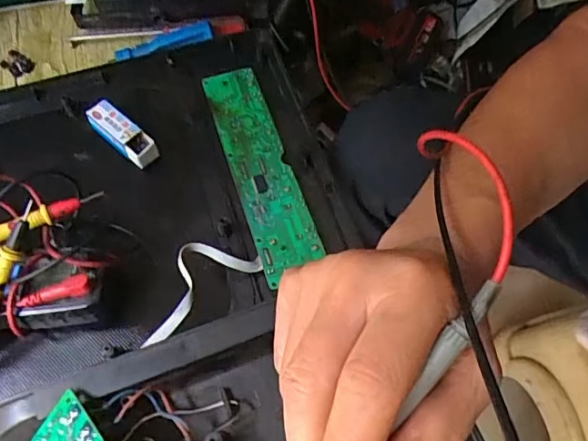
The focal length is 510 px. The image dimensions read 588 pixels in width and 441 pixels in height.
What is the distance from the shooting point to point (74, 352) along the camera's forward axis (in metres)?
0.354

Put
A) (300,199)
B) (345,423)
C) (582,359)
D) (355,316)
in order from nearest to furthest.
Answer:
(345,423) < (355,316) < (300,199) < (582,359)

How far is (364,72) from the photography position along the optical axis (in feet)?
2.984

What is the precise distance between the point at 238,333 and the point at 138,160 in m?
0.180

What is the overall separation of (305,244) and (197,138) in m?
0.136

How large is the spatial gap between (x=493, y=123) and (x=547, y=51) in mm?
72

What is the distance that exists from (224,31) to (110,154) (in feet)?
0.512

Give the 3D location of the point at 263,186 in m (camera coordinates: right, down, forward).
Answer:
(-0.024, -0.027, 0.405)

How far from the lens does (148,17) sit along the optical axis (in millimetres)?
484

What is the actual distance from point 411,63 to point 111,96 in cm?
62.6

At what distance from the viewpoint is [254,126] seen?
433 mm

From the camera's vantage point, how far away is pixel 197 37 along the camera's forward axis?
46.4cm

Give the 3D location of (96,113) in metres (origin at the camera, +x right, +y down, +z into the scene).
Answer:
(-0.164, -0.089, 0.423)

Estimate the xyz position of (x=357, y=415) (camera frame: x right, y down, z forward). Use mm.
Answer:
(21, 66, 172)

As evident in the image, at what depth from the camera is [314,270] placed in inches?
8.76

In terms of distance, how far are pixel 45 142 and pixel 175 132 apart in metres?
0.112

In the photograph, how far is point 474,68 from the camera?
0.961 meters

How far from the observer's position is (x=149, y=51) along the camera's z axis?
0.462m

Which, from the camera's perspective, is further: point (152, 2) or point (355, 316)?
point (152, 2)

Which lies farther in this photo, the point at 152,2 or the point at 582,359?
the point at 582,359

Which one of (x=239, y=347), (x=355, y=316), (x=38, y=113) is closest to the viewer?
(x=355, y=316)

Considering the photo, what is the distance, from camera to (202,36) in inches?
18.29

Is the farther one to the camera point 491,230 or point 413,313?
point 491,230
